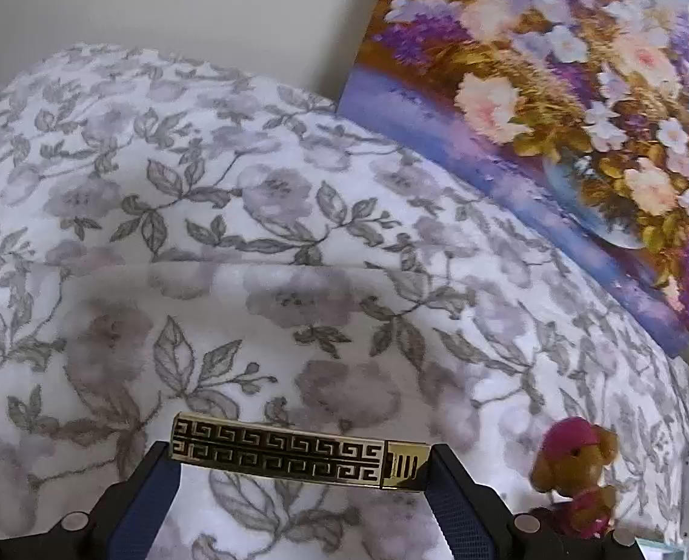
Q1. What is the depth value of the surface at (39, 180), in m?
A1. 0.25 metres from the camera.

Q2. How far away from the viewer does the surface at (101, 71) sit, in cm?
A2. Close to 37 centimetres.

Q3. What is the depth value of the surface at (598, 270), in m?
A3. 0.39 metres.

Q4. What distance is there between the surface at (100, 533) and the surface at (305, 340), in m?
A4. approx 0.19 metres

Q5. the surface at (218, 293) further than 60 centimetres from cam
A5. No.

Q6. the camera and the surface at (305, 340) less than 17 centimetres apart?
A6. No.

